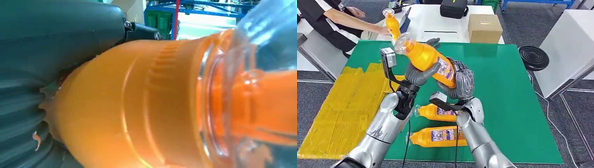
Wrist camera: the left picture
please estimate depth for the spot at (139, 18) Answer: 36.8in
